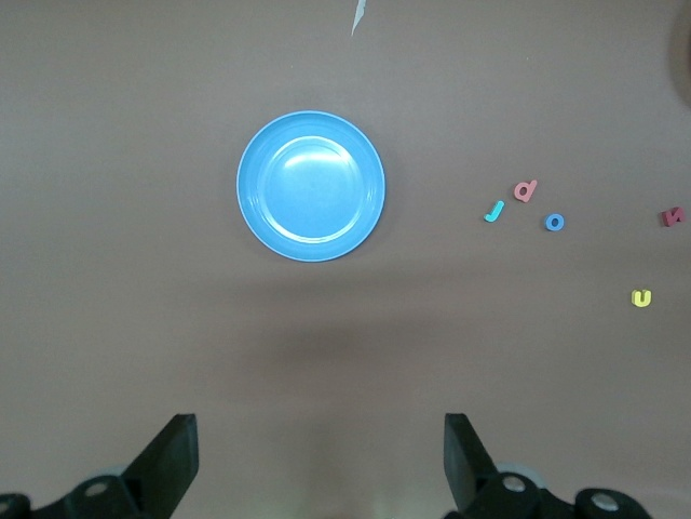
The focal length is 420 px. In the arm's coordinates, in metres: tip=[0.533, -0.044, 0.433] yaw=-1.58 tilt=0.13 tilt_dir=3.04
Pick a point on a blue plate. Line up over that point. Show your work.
Blue plate: pixel (311, 186)
Going straight down, the gripper lands at: (345, 241)
Gap right in the image ≈ -0.046 m
Gap up in the image ≈ 0.076 m
Image right, in the arm's axes = (cos(yaw), sin(yaw)) = (cos(-1.58), sin(-1.58)) = (-0.009, -1.000)
Image up, in the arm's axes = (-sin(yaw), cos(yaw)) = (1.000, -0.009)
Move = gap right × image right + gap up × image up = -0.046 × (-0.009, -1.000) + 0.076 × (1.000, -0.009) = (0.076, 0.045) m
New position = tip + move = (0.533, -0.044) + (0.076, 0.045) = (0.609, 0.001) m
Length of the move = √(0.076² + 0.045²) = 0.088 m
Lined up already (within 0.02 m)? 0.088 ≥ 0.02, so no
